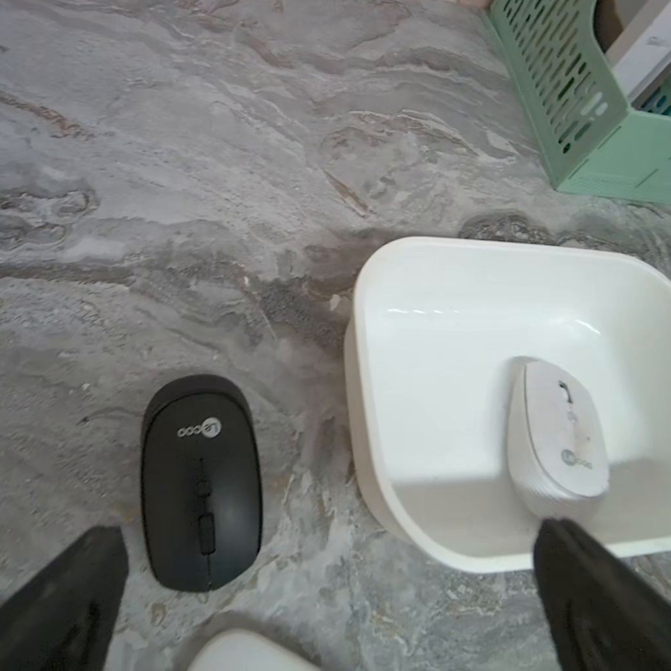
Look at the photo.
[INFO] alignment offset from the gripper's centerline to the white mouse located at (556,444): 13.2 cm to the right, 10.3 cm down
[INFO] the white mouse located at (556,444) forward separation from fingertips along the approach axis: 12.7 cm
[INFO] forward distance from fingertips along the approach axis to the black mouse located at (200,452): 9.4 cm
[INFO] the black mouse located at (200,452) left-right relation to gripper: Left
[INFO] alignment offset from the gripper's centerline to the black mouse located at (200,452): 6.3 cm to the left, 7.4 cm down
